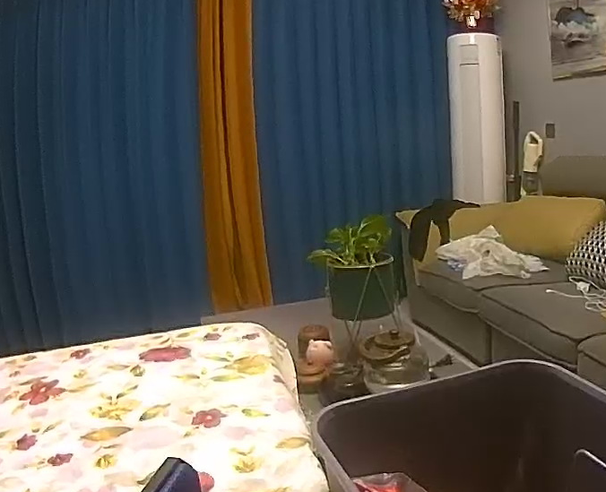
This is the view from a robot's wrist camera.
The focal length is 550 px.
Operator: Kindly provide the distance between point (2, 334) and point (182, 73). Give it in cm. Round it. Answer in JSON.
Robot: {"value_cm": 191}
Operator: How far does the camera sit from point (2, 334) in cm? Round it. Answer in JSON.
Robot: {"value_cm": 307}
Operator: Point (552, 111) to point (203, 211), how far in cm? Round it. Answer in JSON.
Robot: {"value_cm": 218}
Operator: Point (203, 211) — depth in cm? Round it. Answer in JSON.
Robot: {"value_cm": 331}
Operator: How much is the distance from point (230, 311) to point (420, 317) in cm? Round it. Answer in JSON.
Robot: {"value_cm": 119}
Operator: If I'm looking through this camera, how far away is point (420, 317) in cm? Round it. Answer in JSON.
Robot: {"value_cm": 288}
Operator: the depth at point (552, 111) in cm? Round it. Answer in JSON.
Robot: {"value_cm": 306}
Operator: depth from camera for point (182, 73)
Give it in cm. Round it. Answer in JSON.
Robot: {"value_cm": 319}
